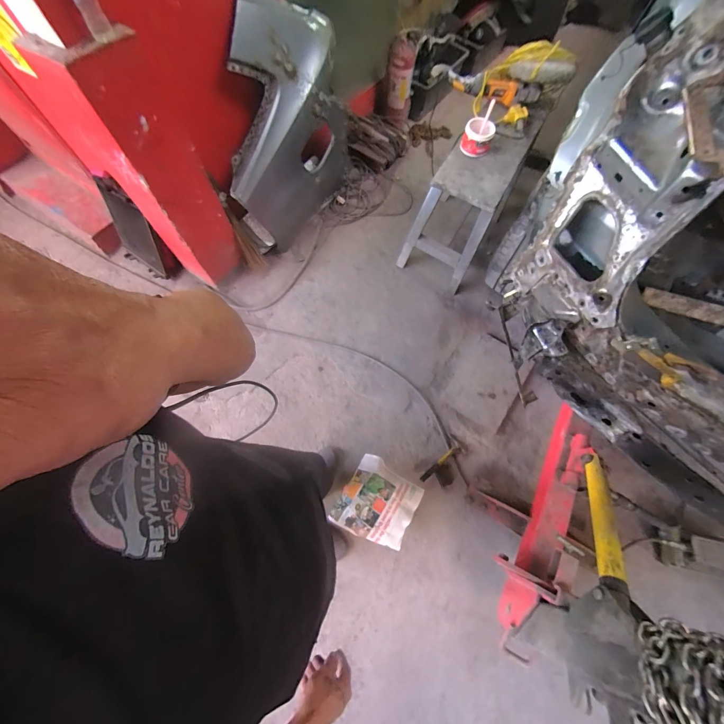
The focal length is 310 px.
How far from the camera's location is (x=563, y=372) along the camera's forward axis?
79.6 cm

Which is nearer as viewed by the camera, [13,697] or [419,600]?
[13,697]

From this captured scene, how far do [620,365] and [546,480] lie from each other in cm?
64.8

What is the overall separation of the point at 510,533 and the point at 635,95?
4.136ft

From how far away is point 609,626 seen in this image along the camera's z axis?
67.6 cm

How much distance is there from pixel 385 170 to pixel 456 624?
228.3cm

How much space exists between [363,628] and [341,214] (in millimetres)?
1942

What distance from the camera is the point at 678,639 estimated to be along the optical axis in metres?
0.560

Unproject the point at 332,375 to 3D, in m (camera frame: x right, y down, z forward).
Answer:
(-0.144, 0.066, 1.512)

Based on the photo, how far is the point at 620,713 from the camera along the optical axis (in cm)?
61.8

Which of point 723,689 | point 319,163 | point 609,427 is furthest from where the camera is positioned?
point 319,163

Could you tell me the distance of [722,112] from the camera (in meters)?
0.468

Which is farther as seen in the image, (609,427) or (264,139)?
(264,139)

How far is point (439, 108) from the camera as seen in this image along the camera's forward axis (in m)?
2.159

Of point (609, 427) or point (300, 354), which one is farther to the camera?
point (300, 354)

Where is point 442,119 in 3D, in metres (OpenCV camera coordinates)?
(0.576, -1.742, 2.217)

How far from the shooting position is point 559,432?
3.916 ft

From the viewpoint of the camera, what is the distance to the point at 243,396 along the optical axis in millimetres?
1456

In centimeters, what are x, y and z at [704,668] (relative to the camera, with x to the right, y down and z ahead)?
(55.5, 49.6, 50.0)

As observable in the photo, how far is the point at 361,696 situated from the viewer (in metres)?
1.034

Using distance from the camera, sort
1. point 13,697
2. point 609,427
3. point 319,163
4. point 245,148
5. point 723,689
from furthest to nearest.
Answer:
1. point 319,163
2. point 245,148
3. point 609,427
4. point 723,689
5. point 13,697

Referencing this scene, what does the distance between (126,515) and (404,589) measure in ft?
4.123

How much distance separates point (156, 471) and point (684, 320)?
112.8 centimetres
